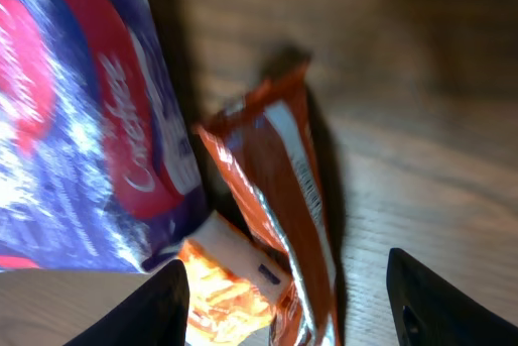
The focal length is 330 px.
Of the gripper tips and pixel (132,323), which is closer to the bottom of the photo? Pixel (132,323)
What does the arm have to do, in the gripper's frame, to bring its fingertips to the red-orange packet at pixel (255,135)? Left 9 millimetres, then up 30 millimetres, then forward 42 millimetres
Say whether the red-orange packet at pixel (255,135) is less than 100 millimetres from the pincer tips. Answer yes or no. Yes
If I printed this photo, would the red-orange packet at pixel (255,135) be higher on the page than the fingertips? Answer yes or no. Yes
